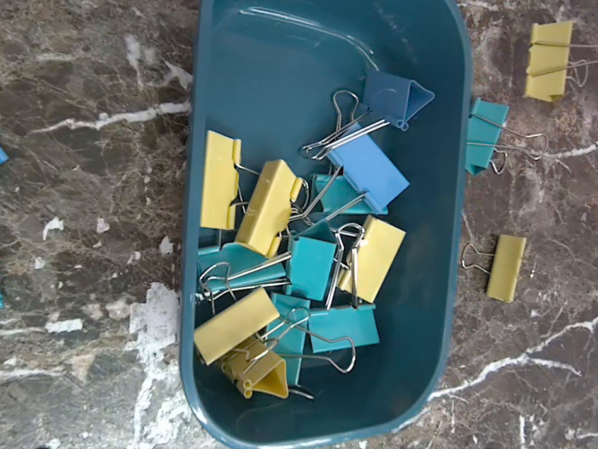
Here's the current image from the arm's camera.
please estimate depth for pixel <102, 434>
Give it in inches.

Around 9.2 inches.

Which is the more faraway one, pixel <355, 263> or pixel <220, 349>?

Pixel <355, 263>, I'd say.

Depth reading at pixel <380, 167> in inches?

Estimated at 10.9 inches.

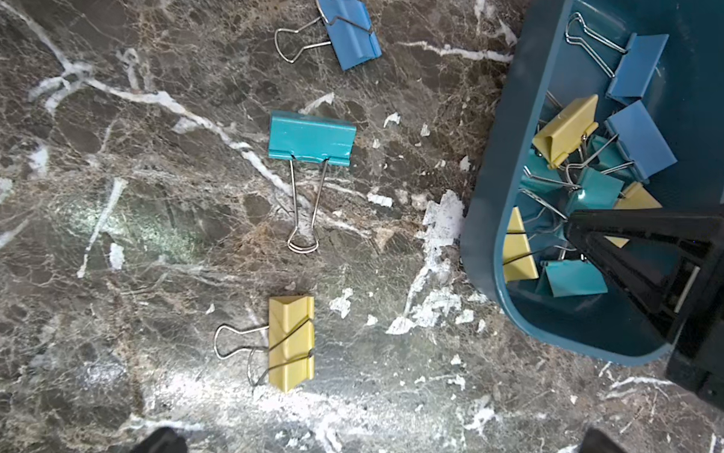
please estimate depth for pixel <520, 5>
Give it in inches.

Around 11.3 inches.

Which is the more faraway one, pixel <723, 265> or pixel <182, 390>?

Pixel <182, 390>, I'd say.

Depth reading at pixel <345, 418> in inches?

Estimated at 10.9 inches.

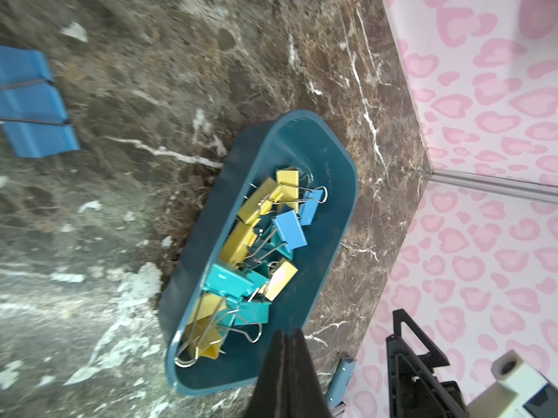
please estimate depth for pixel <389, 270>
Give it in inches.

Around 25.4 inches.

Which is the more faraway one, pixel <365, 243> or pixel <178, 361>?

Pixel <365, 243>, I'd say.

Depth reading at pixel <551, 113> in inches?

Estimated at 15.1 inches.

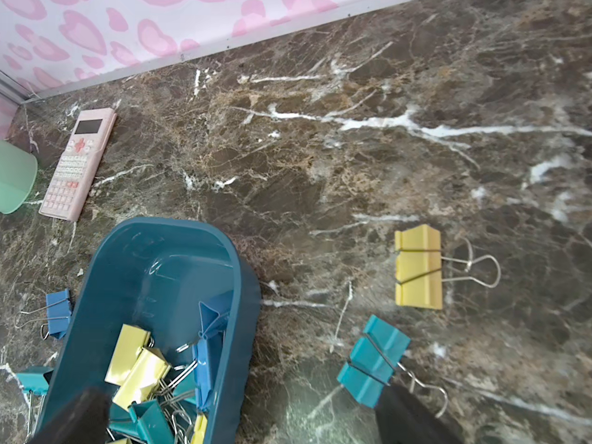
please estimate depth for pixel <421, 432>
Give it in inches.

Around 3.2 inches.

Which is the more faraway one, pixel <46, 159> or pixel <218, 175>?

Pixel <46, 159>, I'd say.

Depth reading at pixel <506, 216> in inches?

Estimated at 9.6 inches.

